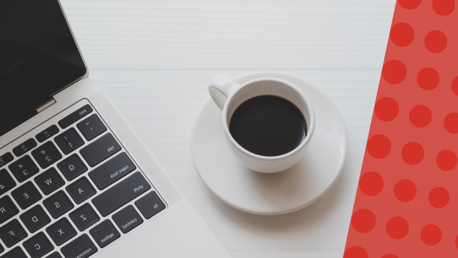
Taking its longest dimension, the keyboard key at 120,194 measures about 39 mm.
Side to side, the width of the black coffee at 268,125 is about 54 mm.
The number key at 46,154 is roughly 16 mm across.
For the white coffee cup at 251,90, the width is 62 mm.
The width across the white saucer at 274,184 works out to 108 mm.
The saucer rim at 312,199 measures 111 mm across.
